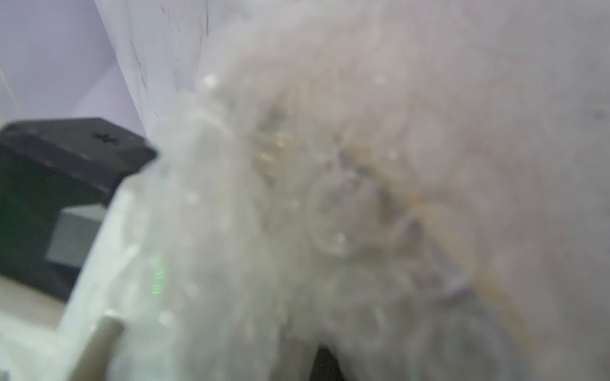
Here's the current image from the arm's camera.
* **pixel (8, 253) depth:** 7.7 centimeters
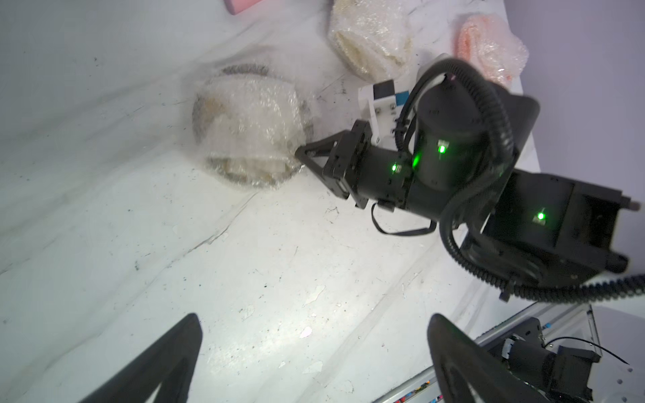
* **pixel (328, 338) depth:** 31.7 centimeters
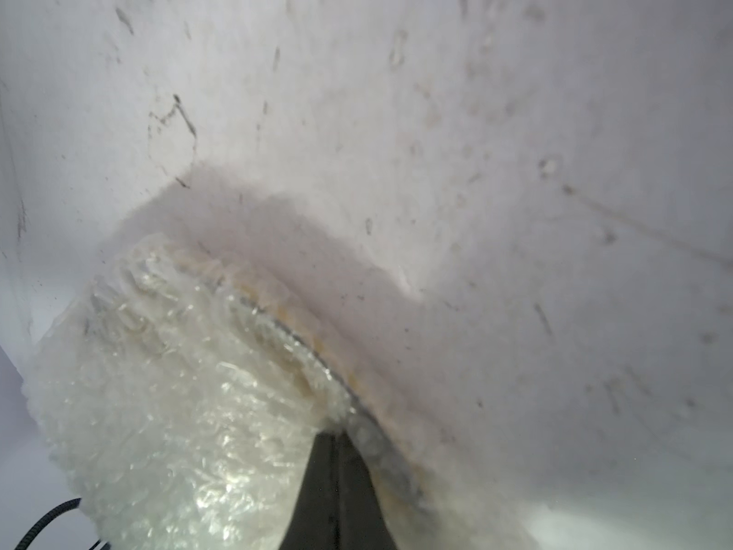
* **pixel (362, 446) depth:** 8.6 centimeters
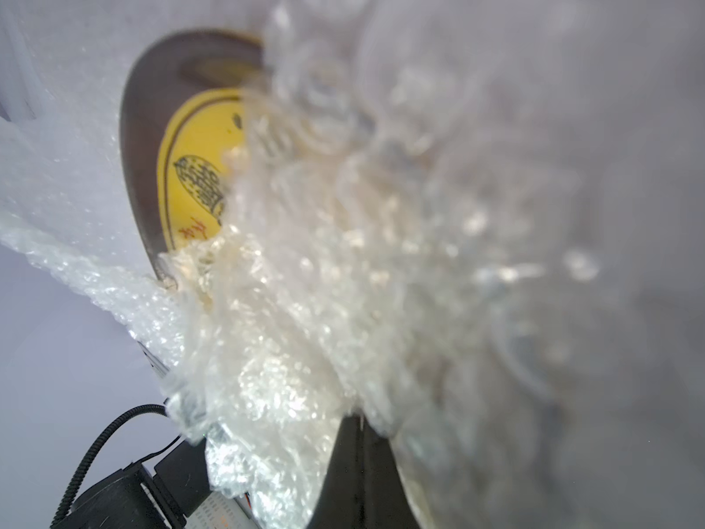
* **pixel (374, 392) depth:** 8.9 centimeters
